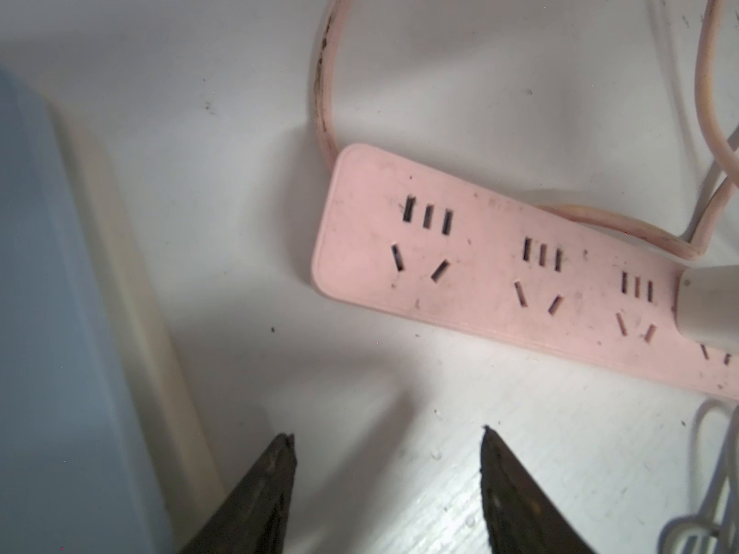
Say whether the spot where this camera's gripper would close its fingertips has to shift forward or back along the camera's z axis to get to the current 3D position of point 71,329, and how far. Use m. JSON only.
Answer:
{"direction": "back", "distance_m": 0.026}

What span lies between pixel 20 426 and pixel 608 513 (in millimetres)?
192

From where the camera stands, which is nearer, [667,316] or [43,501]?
[43,501]

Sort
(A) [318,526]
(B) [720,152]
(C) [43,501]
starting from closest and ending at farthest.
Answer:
1. (C) [43,501]
2. (A) [318,526]
3. (B) [720,152]

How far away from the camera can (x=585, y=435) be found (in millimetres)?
130

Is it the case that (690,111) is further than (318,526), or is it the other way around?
(690,111)

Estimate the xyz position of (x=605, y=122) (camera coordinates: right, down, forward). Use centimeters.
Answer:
(12.7, -7.8, 16.1)

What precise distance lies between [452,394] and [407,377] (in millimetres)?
20

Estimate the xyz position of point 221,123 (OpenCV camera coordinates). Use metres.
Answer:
(-0.054, -0.053, 0.115)

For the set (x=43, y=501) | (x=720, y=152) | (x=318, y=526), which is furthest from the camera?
(x=720, y=152)

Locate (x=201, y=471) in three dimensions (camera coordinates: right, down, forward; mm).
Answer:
(-48, 52, 92)

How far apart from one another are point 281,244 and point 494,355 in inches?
3.68

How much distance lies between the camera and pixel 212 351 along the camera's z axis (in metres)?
0.104

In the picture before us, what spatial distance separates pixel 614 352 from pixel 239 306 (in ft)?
0.429

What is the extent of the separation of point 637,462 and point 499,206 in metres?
0.129

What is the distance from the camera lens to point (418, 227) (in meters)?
0.094

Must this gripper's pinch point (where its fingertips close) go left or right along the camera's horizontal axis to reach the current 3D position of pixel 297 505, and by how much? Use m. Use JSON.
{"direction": "left", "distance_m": 0.027}

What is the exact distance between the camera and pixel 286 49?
0.126 metres

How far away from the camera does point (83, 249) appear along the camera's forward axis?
0.076 metres

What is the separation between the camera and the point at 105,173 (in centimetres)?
10.3

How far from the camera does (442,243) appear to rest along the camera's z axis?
3.73 inches

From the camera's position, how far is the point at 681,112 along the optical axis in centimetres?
17.6

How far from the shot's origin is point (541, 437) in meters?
0.126

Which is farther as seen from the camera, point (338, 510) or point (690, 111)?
point (690, 111)

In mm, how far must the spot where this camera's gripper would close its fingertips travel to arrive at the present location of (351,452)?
18

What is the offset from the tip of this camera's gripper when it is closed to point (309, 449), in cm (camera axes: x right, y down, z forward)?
(-2.4, 0.6, 1.0)

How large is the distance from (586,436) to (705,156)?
0.173 metres
